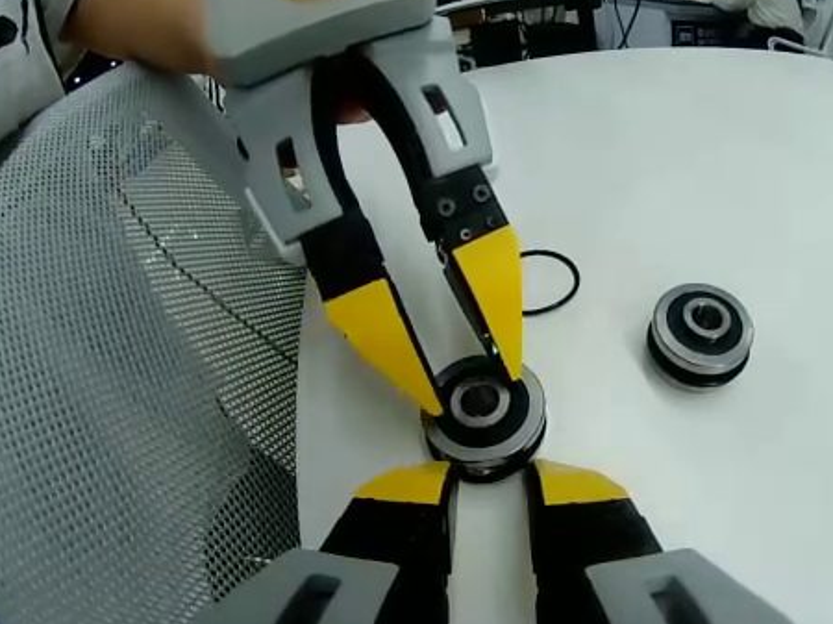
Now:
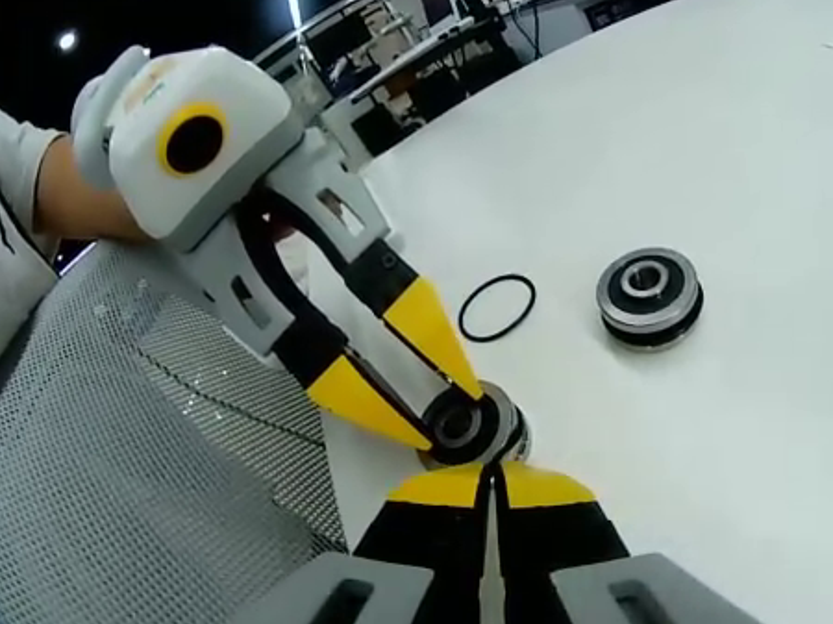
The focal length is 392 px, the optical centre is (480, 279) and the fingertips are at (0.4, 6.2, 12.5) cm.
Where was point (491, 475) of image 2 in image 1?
[514, 470]
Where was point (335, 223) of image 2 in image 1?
[434, 127]
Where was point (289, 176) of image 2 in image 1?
[398, 55]
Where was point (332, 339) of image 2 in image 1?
[371, 253]
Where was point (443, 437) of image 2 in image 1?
[458, 410]
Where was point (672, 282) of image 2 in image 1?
[731, 332]
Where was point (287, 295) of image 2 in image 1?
[339, 184]
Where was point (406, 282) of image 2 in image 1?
[492, 225]
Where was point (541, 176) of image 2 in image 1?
[609, 165]
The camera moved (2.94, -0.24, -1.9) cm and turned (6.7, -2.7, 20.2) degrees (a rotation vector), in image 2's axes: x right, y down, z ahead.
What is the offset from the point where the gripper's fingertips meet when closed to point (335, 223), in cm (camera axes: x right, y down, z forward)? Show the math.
In image 1: (434, 127)
Lens distortion: small
Without the rotation = (434, 127) rotated by (-6.7, 2.7, -20.2) degrees = (414, 198)
Shift in x = 414 - 335 = 79 px
Pixels from centre = 414 - 480 = -66 px
Depth = (focal length · move right - pixels from centre · move ahead) / shift = (392 · 2.94 - (-66) · (-1.9)) / 79 = (1152.48 - 125.4) / 79 = 1027.08 / 79 = 13.0 cm
Right of the camera ≈ -5.0 cm
Down from the camera ≈ -1.9 cm
Offset = (right, down, depth) - fingertips = (-5.0, -1.9, 13.0) - (0.4, 6.2, 12.5) = (-5.4, -8.1, 0.5) cm
Would closing now pinch that exact spot? no
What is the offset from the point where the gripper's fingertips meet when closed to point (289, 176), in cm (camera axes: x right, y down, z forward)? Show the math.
In image 1: (398, 55)
Lens distortion: too large to triangulate
Estimated depth ≈ 13.3 cm
Right of the camera ≈ -7.3 cm
Down from the camera ≈ -3.9 cm
Offset = (right, down, depth) - fingertips = (-7.3, -3.9, 13.3) - (0.4, 6.2, 12.5) = (-7.7, -10.1, 0.8) cm
Would closing now pinch that exact spot? no
